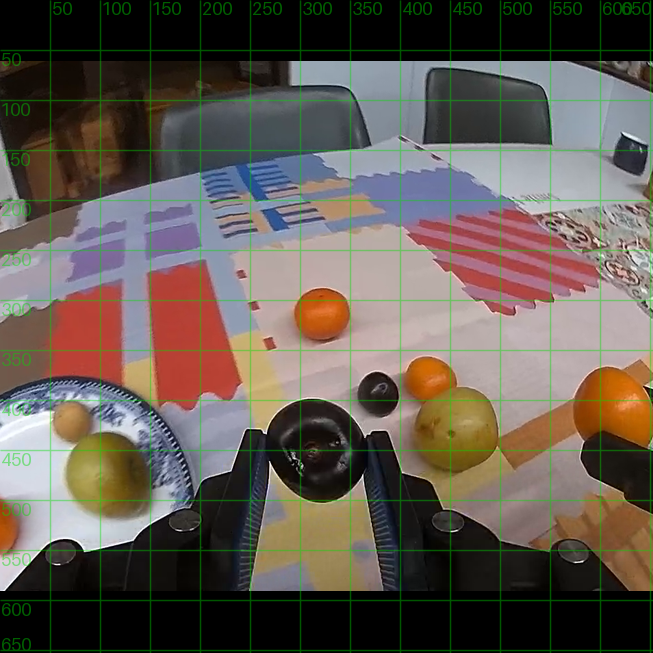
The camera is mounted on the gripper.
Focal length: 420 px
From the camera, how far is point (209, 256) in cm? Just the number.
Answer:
40.8
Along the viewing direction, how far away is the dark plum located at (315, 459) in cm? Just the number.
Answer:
10.9
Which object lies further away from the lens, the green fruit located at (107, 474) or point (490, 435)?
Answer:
point (490, 435)
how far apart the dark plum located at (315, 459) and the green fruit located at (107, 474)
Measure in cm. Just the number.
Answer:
13.2
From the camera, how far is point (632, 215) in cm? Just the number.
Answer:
55.8
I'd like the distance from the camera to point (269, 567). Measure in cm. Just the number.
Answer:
19.0
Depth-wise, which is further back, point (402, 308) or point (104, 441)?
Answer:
point (402, 308)
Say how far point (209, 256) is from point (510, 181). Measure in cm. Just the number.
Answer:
48.4
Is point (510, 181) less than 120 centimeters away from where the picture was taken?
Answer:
yes
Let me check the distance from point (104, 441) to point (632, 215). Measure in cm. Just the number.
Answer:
77.2
